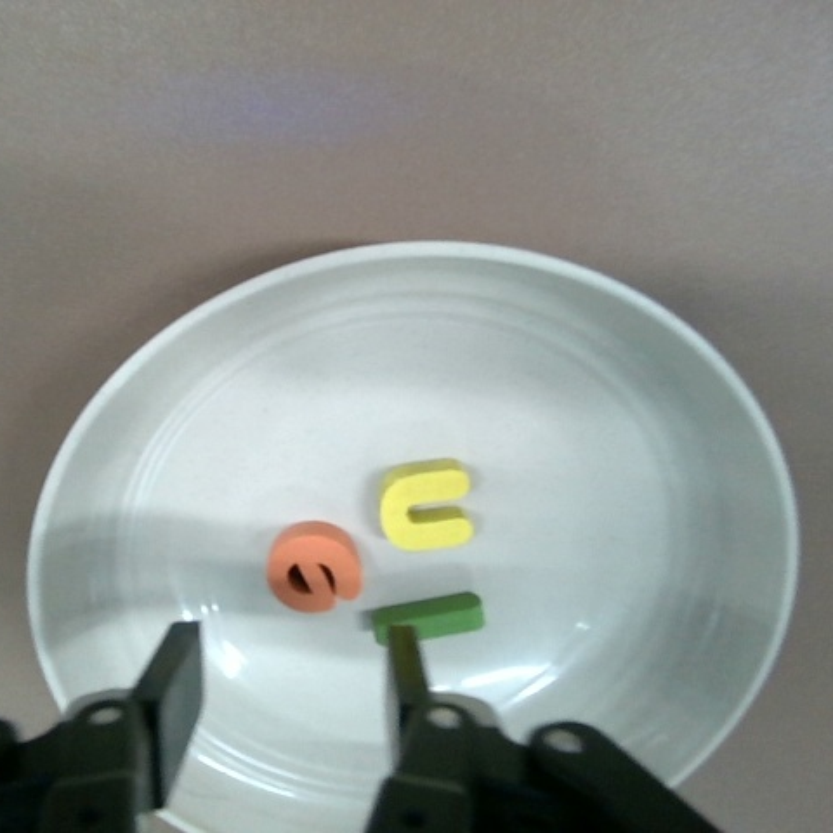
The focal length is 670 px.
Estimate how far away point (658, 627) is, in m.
0.194
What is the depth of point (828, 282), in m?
0.169
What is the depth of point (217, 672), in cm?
20.5
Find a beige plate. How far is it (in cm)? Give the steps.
Location: (684, 452)
Edge pixels: (26, 588), (788, 477)
Apparent span = sqrt((788 - 26)^2 + (588 - 477)^2) = 770 px
True span: about 18.9 cm
Depth = focal length * true span / apparent span = 670 * 18.9 / 770 = 16.4 cm
